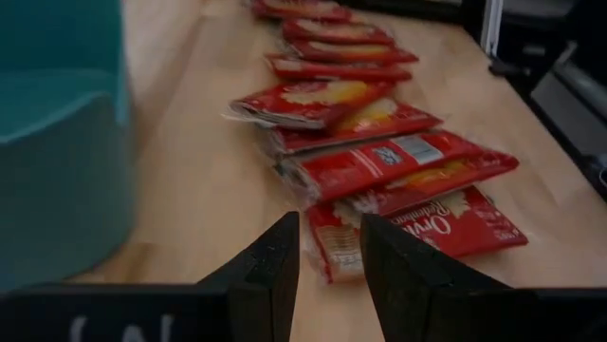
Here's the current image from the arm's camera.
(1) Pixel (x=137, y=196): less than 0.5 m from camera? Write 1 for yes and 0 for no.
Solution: 1
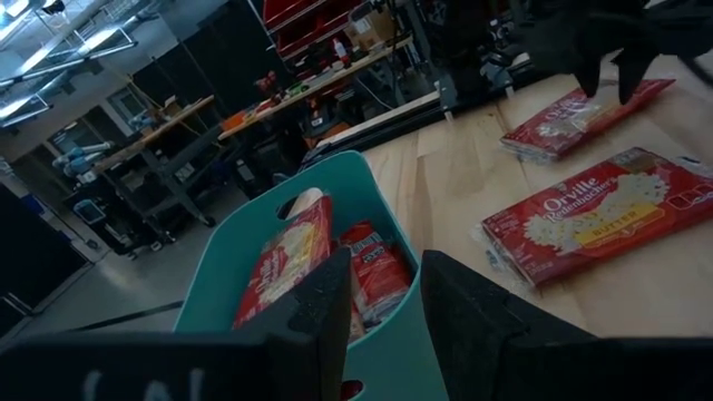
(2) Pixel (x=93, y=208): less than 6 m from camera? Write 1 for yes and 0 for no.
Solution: 1
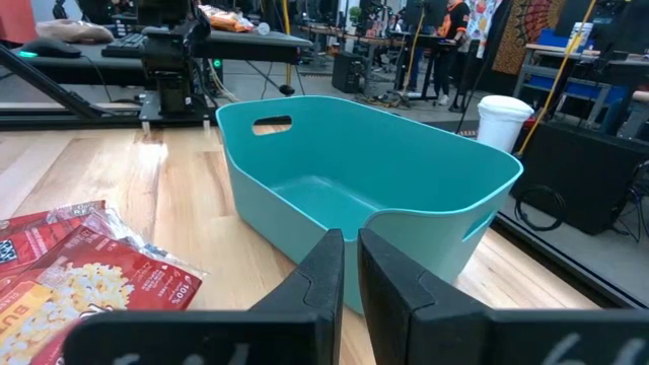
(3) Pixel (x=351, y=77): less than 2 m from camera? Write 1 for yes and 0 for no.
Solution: 0
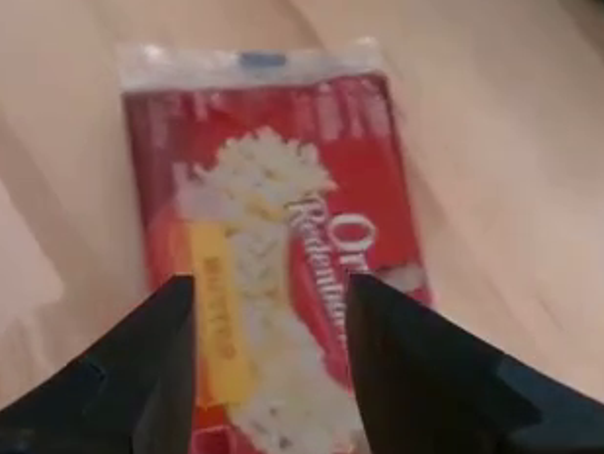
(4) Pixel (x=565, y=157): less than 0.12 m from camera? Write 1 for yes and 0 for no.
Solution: 0
